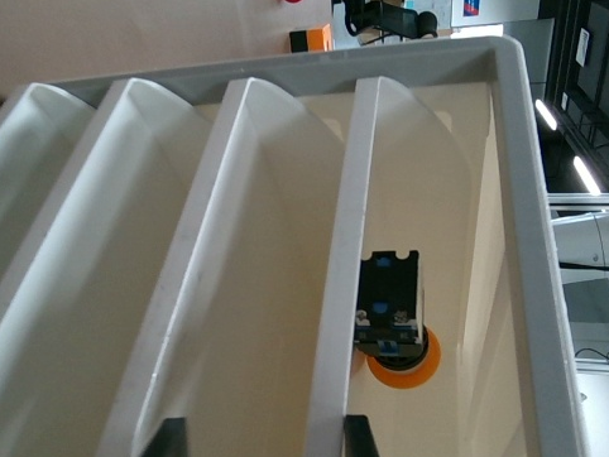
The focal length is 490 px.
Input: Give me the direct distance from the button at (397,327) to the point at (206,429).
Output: 85 millimetres
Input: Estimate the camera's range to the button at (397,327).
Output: 192 millimetres
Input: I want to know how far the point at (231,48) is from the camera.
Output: 643 millimetres
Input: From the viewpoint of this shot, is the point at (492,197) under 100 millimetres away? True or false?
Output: false
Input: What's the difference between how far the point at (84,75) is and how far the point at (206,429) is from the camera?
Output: 174 millimetres
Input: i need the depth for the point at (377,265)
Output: 202 millimetres
